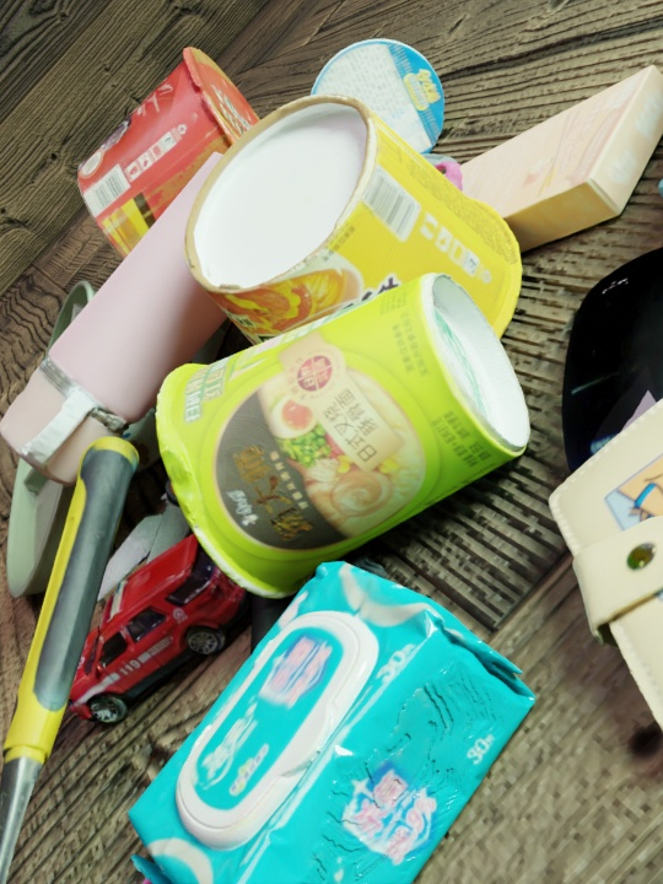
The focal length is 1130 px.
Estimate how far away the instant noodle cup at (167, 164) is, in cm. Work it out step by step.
Edges: (229, 77), (91, 215)
Physical span: about 12.9 cm
Apparent span = sqrt((229 - 91)^2 + (215 - 77)^2) = 195 px
Distance from the camera = focal length * physical span / apparent span = 1130 * 12.9 / 195 = 74.8 cm
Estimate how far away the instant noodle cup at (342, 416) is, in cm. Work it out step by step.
Edges: (184, 517), (493, 328)
Physical span: about 15.0 cm
Apparent span = sqrt((493 - 184)^2 + (517 - 328)^2) = 362 px
Distance from the camera = focal length * physical span / apparent span = 1130 * 15.0 / 362 = 46.8 cm
